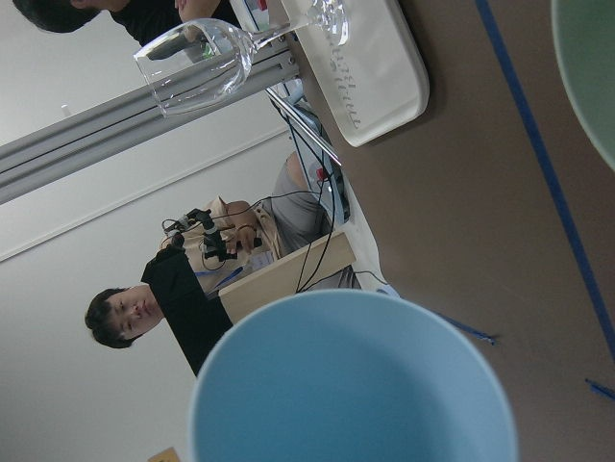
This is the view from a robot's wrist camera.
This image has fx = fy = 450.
camera range to point <98, 154>: 581 mm.
which nearer point <313, 89> vs point <298, 287>: Point <313, 89>.
nearer the camera, point <230, 49> or point <337, 215>: Point <230, 49>.
